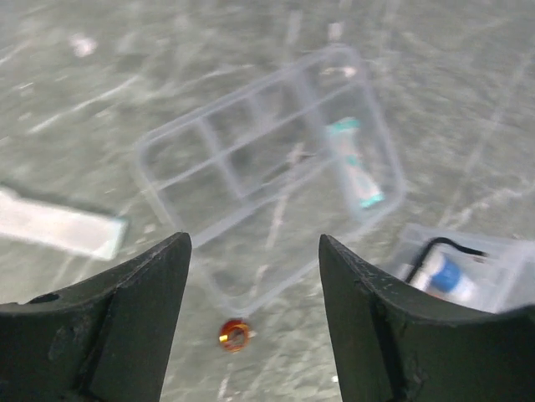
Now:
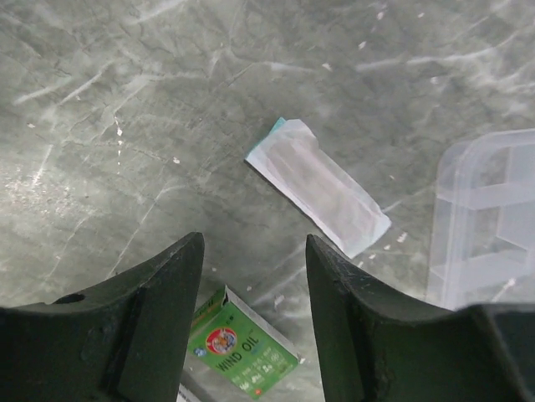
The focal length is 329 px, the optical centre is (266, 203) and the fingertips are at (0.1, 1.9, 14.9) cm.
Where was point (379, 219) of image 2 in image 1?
[109, 227]
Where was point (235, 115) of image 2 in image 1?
out of view
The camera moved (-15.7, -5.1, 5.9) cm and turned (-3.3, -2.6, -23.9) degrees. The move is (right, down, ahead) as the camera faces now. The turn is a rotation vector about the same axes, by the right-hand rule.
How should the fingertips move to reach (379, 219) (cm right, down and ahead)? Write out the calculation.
In image 1: (109, 227)
Lens distortion: small
Without the rotation = (109, 227) rotated by (3.3, 2.6, 23.9) degrees = (134, 147)
Shift in x = 134 - 379 = -245 px
Pixels from centre = 134 - 266 = -132 px
Depth = (focal length * move right - pixels from centre * move ahead) / shift = (329 * (-15.7) - (-132) * 5.9) / (-245) = (-5165.3 - (-778.8)) / (-245) = -4386.5 / (-245) = 17.9 cm
Right of the camera = (x - centre x) * depth / focal length = (379 - 266) * 17.9 / 329 = 6.1 cm
Down from the camera = (y - centre y) * depth / focal length = (219 - 203) * 17.9 / 329 = 0.9 cm
Offset = (right, down, depth) - fingertips = (6.1, 0.9, 17.9) - (0.1, 1.9, 14.9) = (6.0, -1.0, 3.0) cm
Between the fingers? no
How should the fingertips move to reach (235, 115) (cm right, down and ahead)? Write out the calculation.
In image 1: out of view, so can't triangulate
Depth by eye: about 15.1 cm
Right of the camera = (x - centre x) * depth / focal length = (235 - 266) * 15.1 / 329 = -1.4 cm
Down from the camera = (y - centre y) * depth / focal length = (115 - 203) * 15.1 / 329 = -4.0 cm
Offset = (right, down, depth) - fingertips = (-1.4, -4.0, 15.1) - (0.1, 1.9, 14.9) = (-1.5, -5.9, 0.2) cm
Between the fingers? no
